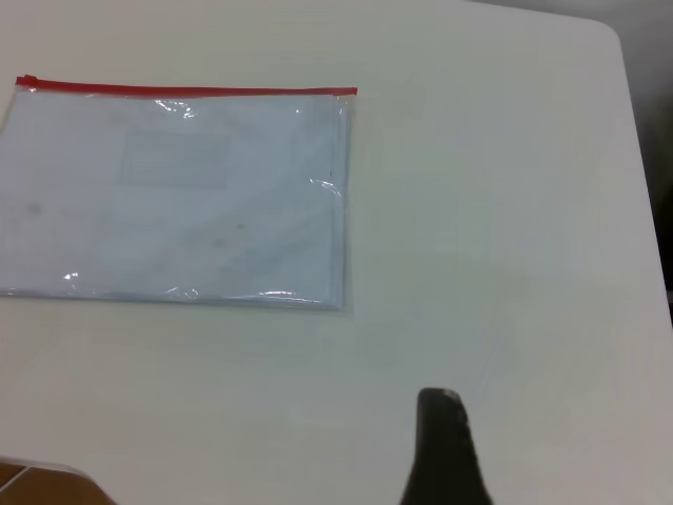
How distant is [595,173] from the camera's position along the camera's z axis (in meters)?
0.595

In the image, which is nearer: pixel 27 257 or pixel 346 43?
pixel 27 257

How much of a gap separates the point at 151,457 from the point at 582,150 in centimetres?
46.1

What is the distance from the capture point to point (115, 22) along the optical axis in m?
0.653

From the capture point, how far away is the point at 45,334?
477 millimetres

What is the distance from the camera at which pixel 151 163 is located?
1.847 ft

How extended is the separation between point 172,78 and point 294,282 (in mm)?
251

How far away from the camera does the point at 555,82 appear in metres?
0.653

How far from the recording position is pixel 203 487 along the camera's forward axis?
0.430 metres

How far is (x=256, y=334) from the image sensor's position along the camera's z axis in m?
0.488

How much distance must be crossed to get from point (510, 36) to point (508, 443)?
436 millimetres

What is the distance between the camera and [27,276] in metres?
0.500

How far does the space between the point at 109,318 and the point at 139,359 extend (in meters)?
0.042

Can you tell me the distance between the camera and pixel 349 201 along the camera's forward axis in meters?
0.558

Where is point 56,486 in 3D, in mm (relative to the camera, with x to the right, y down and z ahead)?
(-181, 151, 426)

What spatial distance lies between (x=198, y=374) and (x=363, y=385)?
12.1 centimetres

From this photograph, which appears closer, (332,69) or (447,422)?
(447,422)

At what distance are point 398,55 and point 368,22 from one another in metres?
0.055

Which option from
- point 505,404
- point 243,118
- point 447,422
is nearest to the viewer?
point 447,422

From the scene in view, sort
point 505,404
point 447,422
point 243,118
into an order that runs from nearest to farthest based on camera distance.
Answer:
1. point 447,422
2. point 505,404
3. point 243,118

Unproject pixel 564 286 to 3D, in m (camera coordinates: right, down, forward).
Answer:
(0.192, 0.024, 0.529)

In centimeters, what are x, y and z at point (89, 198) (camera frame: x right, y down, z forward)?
(-20.2, -5.0, 54.0)
